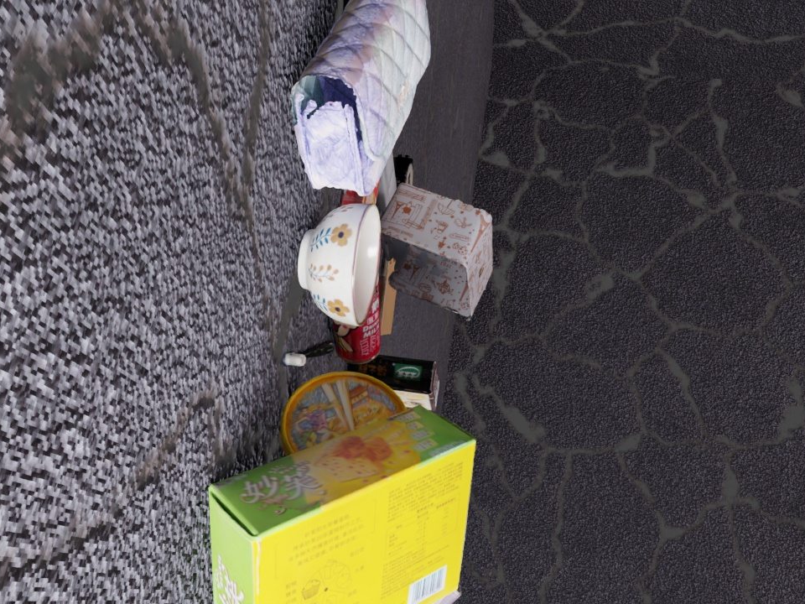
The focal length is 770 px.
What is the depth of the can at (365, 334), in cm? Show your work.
Edge pixels: (378, 277), (348, 363)
Real span across the view ≈ 9.9 cm
Span in the image = √((378 − 348)² + (363 − 277)²) = 91 px
Depth = focal length × real span ÷ span in the image = 770 × 9.9 ÷ 91 = 83.8 cm
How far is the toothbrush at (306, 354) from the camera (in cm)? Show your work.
Edge pixels: (282, 363), (334, 346)
Real span across the view ≈ 5.5 cm
Span in the image = √((334 − 282)² + (363 − 346)²) = 55 px
Depth = focal length × real span ÷ span in the image = 770 × 5.5 ÷ 55 = 77.0 cm
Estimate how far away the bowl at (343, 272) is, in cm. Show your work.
Edge pixels: (351, 203), (340, 324)
Real span across the view ≈ 11.3 cm
Span in the image = √((351 − 340)² + (324 − 203)²) = 121 px
Depth = focal length × real span ÷ span in the image = 770 × 11.3 ÷ 121 = 71.9 cm
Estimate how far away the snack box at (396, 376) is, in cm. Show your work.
Edge pixels: (346, 369), (438, 380)
Real span across the view ≈ 12.0 cm
Span in the image = √((438 − 346)² + (380 − 369)²) = 93 px
Depth = focal length × real span ÷ span in the image = 770 × 12.0 ÷ 93 = 99.4 cm
